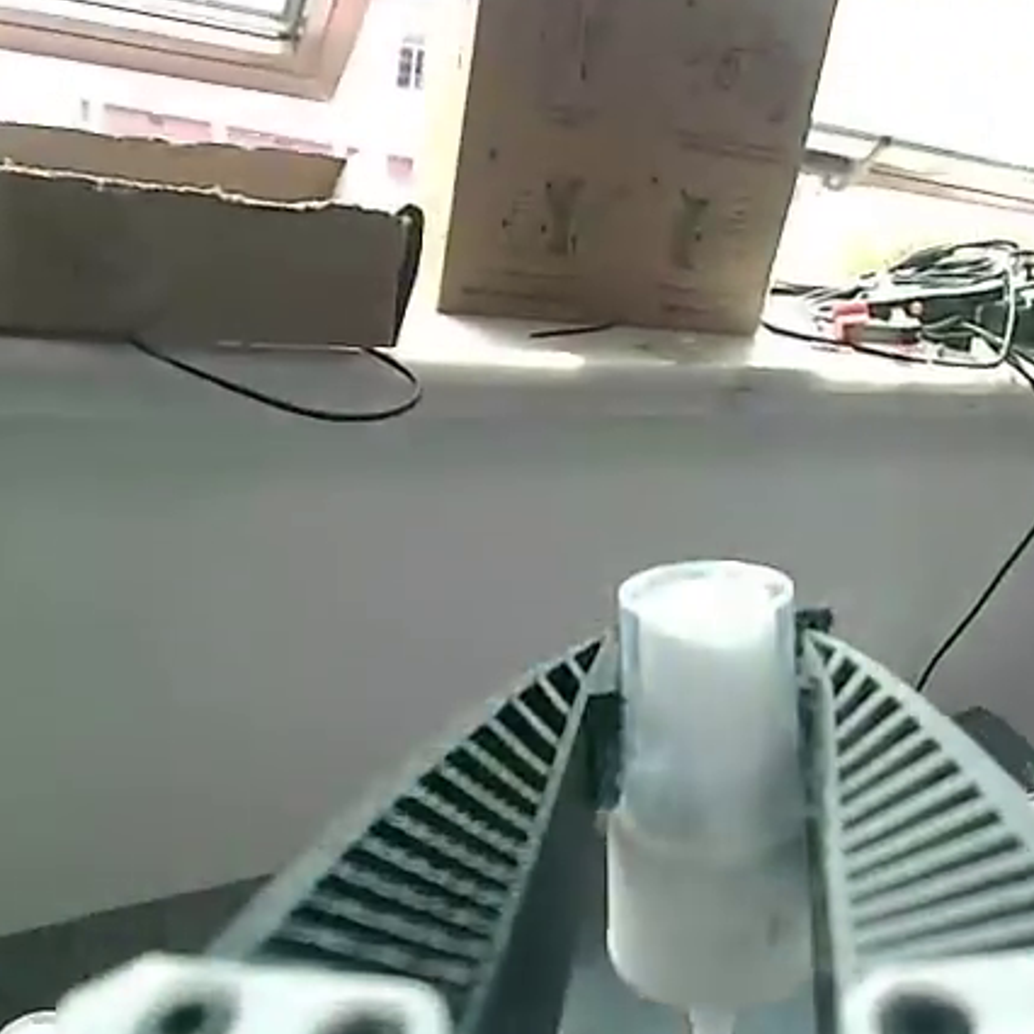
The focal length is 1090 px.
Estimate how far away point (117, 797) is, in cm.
45.7
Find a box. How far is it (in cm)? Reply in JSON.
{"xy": [625, 66], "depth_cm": 46.9}
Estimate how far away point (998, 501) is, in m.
0.682
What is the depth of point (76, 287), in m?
0.342
